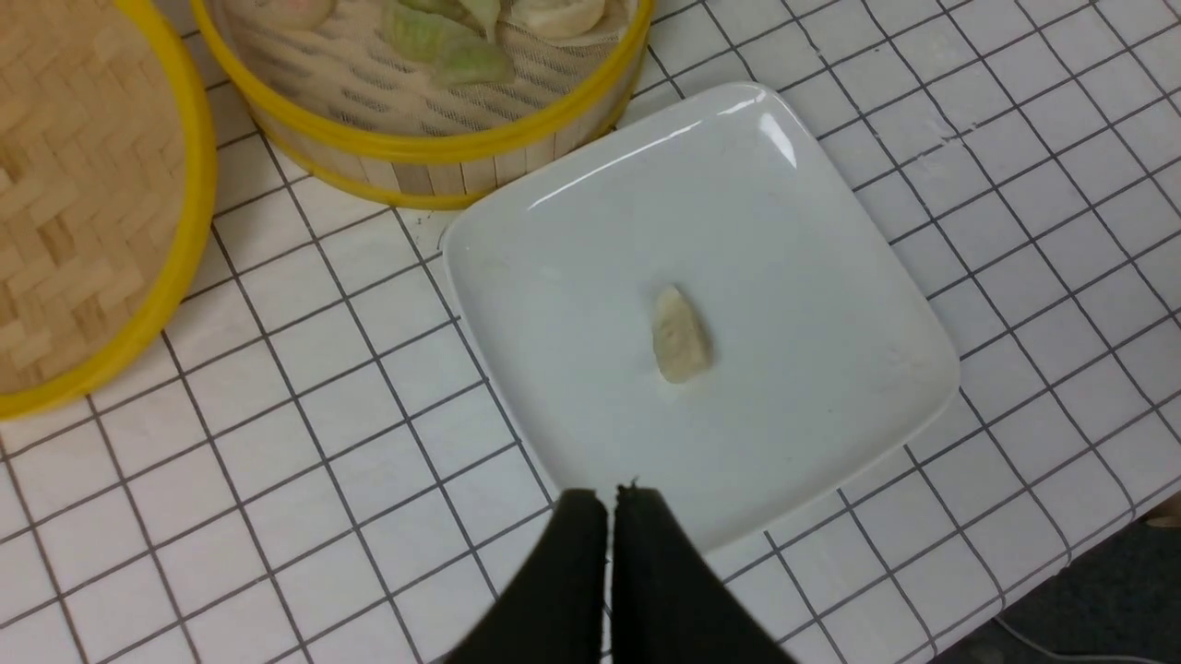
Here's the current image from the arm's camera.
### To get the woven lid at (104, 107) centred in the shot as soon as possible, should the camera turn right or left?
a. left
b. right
a. left

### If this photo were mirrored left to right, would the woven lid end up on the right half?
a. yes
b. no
a. yes

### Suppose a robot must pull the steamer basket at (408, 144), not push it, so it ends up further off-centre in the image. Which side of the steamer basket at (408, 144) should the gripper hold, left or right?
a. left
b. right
a. left

